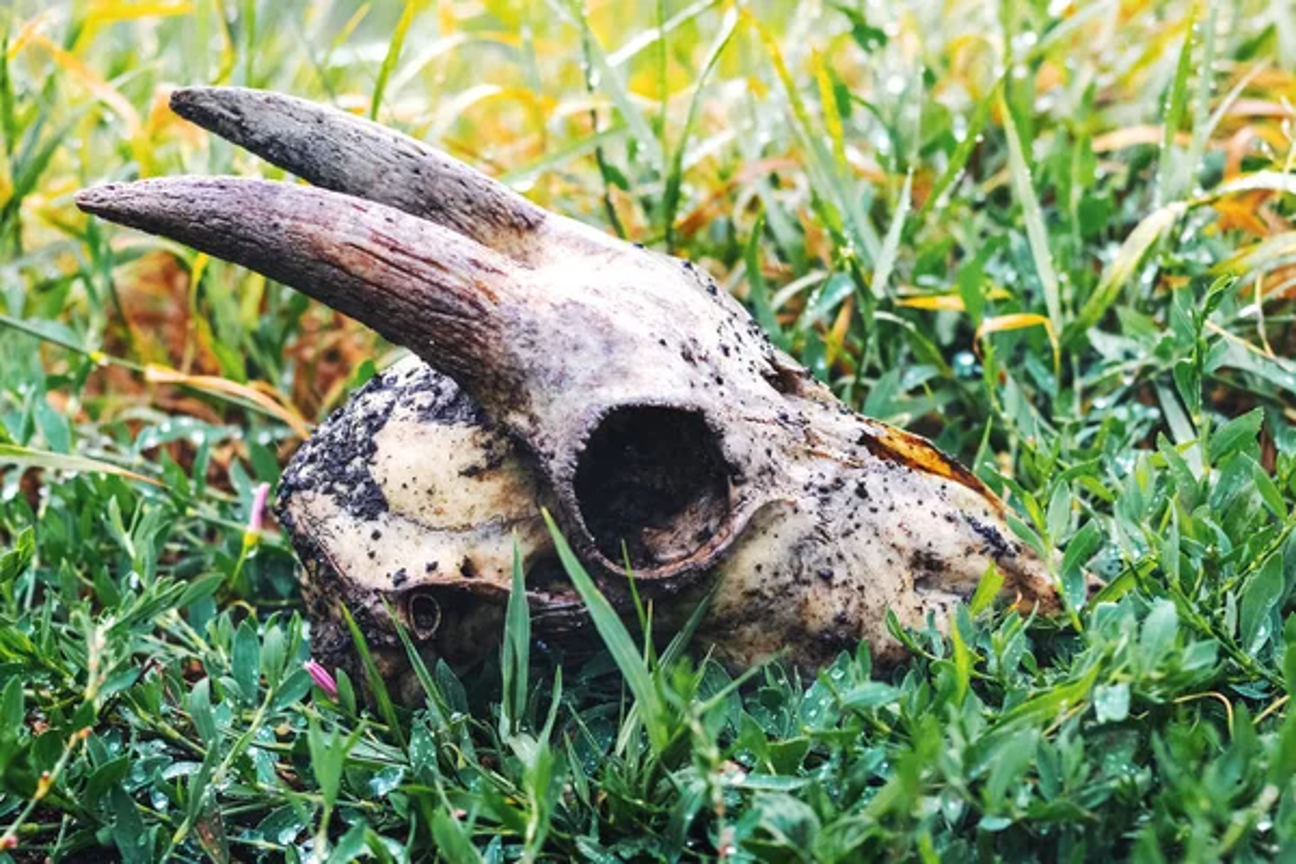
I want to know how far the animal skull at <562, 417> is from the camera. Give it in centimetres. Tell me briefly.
The depth is 45.9 centimeters.
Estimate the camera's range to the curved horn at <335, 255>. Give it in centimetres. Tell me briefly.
46.1 centimeters.
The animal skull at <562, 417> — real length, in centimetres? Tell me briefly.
I'd guess 24.3 centimeters.
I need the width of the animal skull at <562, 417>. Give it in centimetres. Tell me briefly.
That'd be about 11.5 centimeters.
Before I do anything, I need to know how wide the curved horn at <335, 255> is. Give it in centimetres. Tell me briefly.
Approximately 2.4 centimeters.
